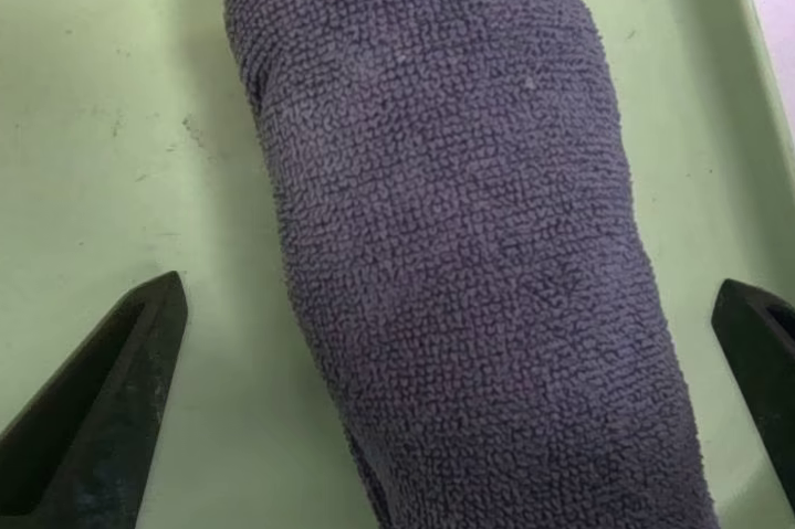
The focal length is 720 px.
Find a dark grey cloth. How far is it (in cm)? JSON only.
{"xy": [416, 42], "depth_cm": 9.4}
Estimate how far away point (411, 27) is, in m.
0.095
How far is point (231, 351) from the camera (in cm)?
13.6
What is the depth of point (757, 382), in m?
0.109
